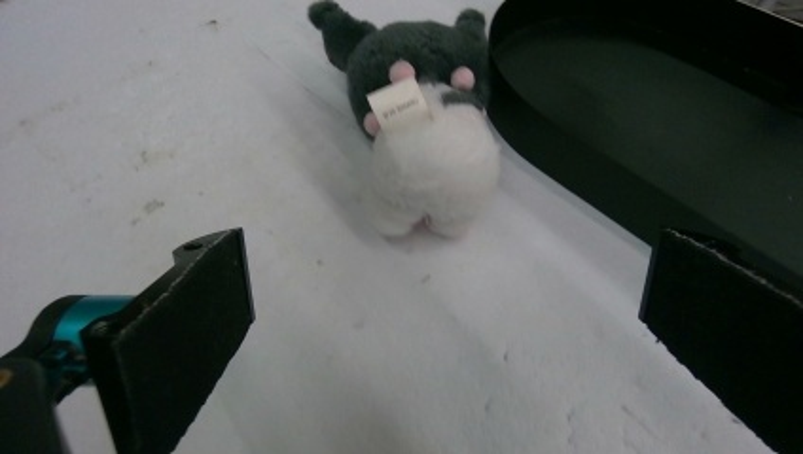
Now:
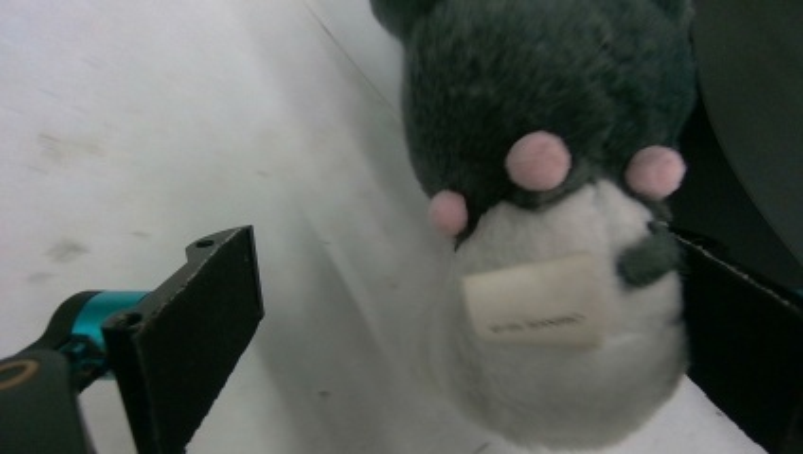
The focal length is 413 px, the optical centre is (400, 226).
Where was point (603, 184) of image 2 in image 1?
[438, 83]
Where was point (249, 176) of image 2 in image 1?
[265, 157]
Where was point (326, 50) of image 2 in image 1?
[307, 97]
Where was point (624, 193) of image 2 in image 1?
[445, 84]
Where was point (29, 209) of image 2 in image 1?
[132, 187]
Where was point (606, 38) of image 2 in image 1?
[426, 33]
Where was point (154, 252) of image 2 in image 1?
[208, 199]
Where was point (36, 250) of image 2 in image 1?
[135, 207]
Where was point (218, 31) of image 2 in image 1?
[245, 96]
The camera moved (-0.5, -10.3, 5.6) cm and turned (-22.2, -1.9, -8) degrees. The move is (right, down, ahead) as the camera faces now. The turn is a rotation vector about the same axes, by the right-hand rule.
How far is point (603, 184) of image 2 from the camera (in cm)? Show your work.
Match in image 1: (438, 83)
Lens distortion: small
Without the rotation = (438, 83) rotated by (22.2, 1.9, 8) degrees = (501, -127)
Disparity in y = -127 - 184 = -311 px
Pixels from centre = -127 - 226 = -353 px
Depth = (focal length * move down - pixels from centre * move ahead) / disparity = (413 * (-10.3) - (-353) * 5.6) / (-311) = (-4253.9 - (-1976.8)) / (-311) = -2277.1 / (-311) = 7.3 cm
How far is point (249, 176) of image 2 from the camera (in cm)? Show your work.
Match in image 1: (265, 157)
Lens distortion: small
Without the rotation = (265, 157) rotated by (22.2, 1.9, 8) degrees = (284, -48)
Disparity in y = -48 - 176 = -224 px
Pixels from centre = -48 - 226 = -274 px
Depth = (focal length * move down - pixels from centre * move ahead) / disparity = (413 * (-10.3) - (-274) * 5.6) / (-224) = (-4253.9 - (-1534.4)) / (-224) = -2719.5 / (-224) = 12.1 cm
